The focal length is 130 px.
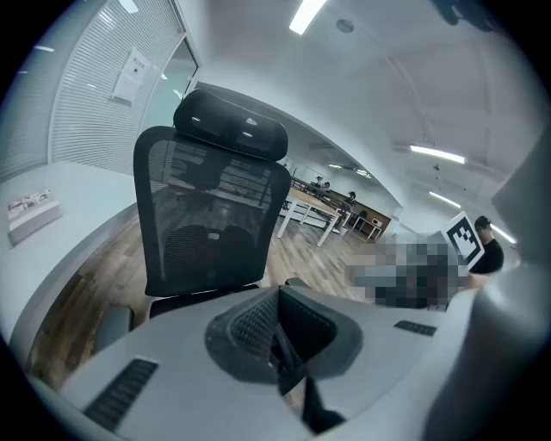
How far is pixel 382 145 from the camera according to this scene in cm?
263.8

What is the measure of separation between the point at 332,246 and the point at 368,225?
392.0cm

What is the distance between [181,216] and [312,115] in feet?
9.924

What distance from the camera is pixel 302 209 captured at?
333.6cm

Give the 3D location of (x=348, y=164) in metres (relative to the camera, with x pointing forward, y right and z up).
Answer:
(4.767, 3.066, 2.369)

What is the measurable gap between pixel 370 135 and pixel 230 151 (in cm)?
381.6

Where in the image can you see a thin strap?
[287, 374]

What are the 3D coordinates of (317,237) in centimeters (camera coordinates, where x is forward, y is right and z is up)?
(278.5, 93.7, -37.1)

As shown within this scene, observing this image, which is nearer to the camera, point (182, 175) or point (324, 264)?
point (182, 175)

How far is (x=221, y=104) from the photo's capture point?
0.942 ft

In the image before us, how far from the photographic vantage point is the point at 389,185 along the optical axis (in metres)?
3.399

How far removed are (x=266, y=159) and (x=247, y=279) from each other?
20.10 inches

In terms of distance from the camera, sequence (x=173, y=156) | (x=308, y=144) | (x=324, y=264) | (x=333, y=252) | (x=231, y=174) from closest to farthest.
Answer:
(x=173, y=156) < (x=231, y=174) < (x=324, y=264) < (x=333, y=252) < (x=308, y=144)

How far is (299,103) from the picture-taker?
6.647 feet

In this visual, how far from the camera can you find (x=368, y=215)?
5.141 m

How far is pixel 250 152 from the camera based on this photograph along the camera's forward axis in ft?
1.287

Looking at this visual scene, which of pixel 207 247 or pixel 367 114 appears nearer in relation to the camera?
pixel 207 247

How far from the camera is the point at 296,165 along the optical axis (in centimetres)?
486.9
